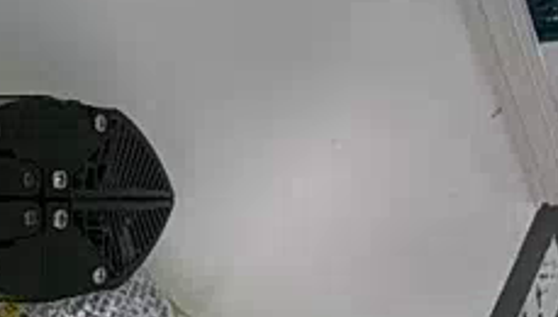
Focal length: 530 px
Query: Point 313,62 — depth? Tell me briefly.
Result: About 29.9 centimeters from the camera.
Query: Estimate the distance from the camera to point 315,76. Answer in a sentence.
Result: It's about 30.1 centimeters away.
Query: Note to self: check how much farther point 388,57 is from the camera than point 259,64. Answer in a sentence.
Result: It's 6.9 centimeters deeper.
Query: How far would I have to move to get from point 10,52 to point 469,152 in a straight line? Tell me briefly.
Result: approx 33.1 centimeters
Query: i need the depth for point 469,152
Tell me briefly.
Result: Roughly 41.6 centimeters from the viewpoint.
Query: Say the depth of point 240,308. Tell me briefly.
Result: About 27.2 centimeters.
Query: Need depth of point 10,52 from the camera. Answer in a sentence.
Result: I'd say 20.1 centimeters.
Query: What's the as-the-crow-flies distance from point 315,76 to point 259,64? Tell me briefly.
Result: About 4.0 centimeters.
